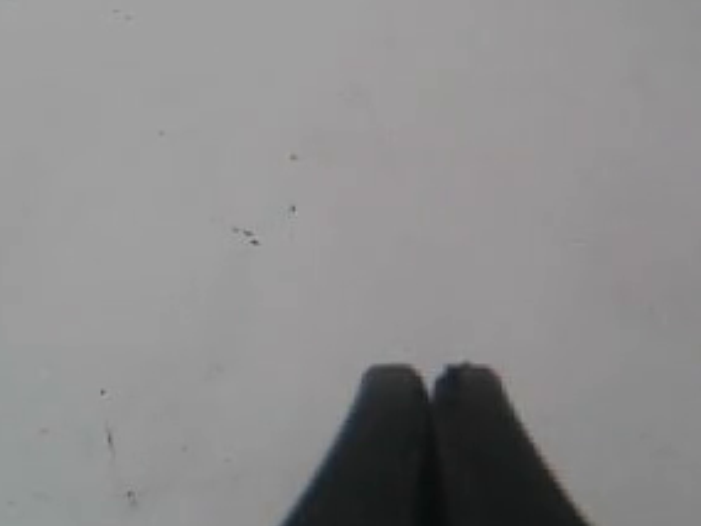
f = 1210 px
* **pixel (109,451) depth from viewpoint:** 28 cm
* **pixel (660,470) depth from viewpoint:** 28 cm
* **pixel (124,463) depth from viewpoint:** 27 cm
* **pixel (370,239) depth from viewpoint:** 32 cm
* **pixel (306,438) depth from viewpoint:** 28 cm
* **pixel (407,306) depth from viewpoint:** 31 cm
